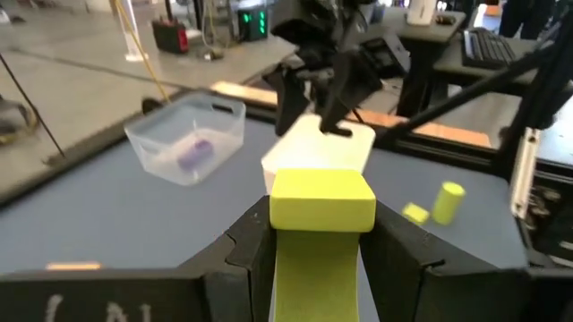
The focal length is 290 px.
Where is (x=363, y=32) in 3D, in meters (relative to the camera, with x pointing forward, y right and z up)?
(0.279, 0.072, 0.127)

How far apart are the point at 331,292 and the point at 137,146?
48.0cm

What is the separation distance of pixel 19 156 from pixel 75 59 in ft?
7.41

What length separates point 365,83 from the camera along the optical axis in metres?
0.30

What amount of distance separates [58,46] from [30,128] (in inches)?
101.05

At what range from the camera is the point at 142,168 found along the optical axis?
0.53m

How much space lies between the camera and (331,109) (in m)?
0.29

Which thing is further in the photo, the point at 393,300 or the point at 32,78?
the point at 32,78

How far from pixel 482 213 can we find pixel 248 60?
11.883ft

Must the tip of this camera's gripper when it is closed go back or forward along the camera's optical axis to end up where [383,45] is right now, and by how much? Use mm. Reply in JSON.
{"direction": "forward", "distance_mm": 160}

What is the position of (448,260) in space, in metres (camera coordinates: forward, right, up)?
(0.061, 0.034, -0.021)

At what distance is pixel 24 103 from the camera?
2451mm

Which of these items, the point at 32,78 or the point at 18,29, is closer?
the point at 32,78

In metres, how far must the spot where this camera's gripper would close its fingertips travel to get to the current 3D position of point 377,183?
0.42

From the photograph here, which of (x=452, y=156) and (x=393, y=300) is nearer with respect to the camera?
(x=393, y=300)

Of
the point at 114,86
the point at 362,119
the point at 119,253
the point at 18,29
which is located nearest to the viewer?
the point at 119,253

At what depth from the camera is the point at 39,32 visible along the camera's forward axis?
445.0cm

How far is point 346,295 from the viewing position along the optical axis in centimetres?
9.8

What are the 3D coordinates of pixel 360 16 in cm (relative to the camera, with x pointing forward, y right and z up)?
(33.0, 8.2, 16.9)

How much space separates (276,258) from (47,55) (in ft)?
16.41

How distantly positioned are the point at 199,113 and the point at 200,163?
190 millimetres

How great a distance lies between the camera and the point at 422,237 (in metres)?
0.07

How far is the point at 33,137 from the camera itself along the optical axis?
7.149ft

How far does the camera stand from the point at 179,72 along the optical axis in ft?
10.78

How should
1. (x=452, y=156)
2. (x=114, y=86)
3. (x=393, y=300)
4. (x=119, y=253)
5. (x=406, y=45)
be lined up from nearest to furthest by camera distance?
(x=393, y=300) < (x=119, y=253) < (x=452, y=156) < (x=406, y=45) < (x=114, y=86)

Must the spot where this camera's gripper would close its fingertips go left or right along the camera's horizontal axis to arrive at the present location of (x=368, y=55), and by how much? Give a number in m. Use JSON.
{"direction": "right", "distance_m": 0.067}

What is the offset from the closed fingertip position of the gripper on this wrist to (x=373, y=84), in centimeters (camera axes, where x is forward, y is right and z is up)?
(19.0, 7.8, 10.1)
